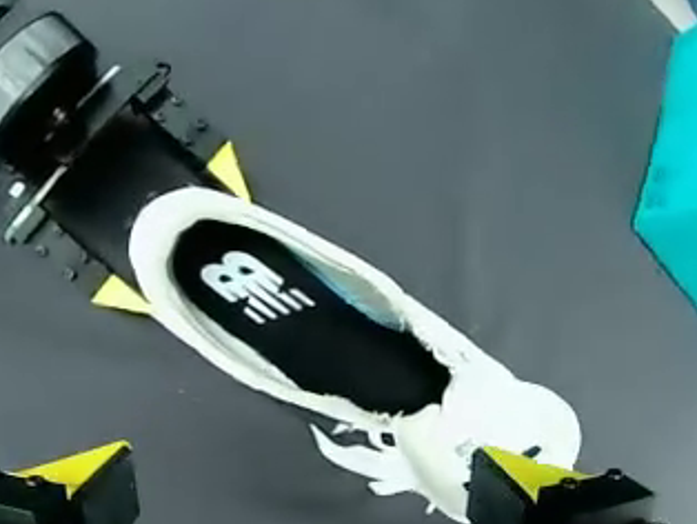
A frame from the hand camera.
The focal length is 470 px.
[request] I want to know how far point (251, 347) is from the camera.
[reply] 264 millimeters
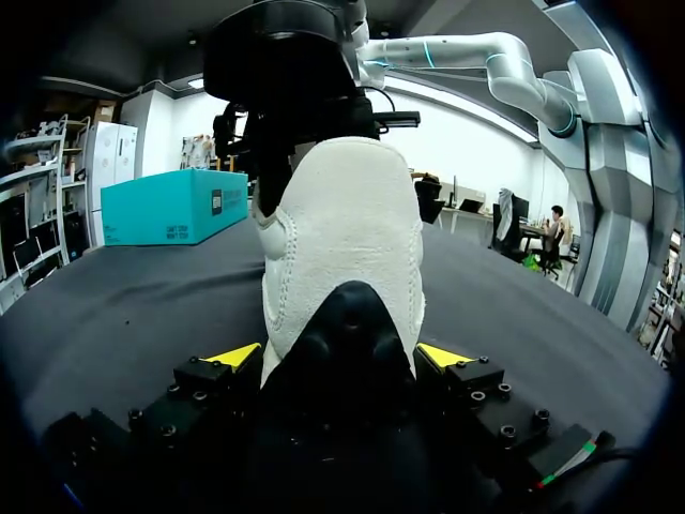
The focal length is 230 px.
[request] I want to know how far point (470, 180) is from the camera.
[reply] 3181 millimeters
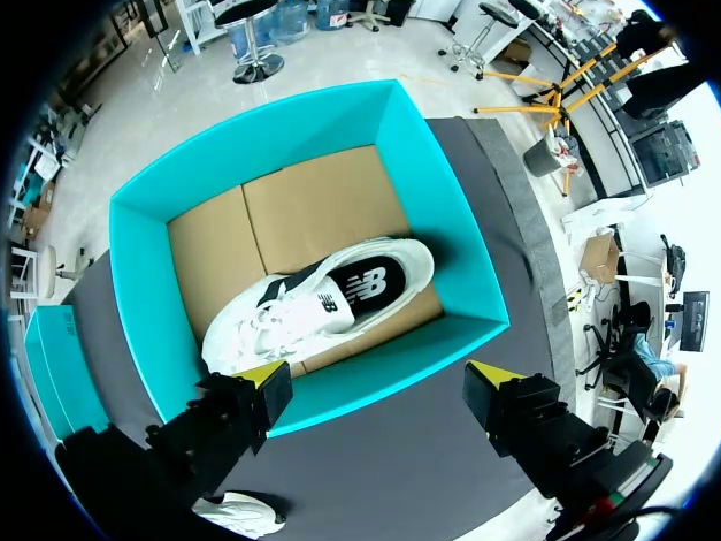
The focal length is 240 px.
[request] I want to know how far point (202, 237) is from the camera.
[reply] 296 millimeters
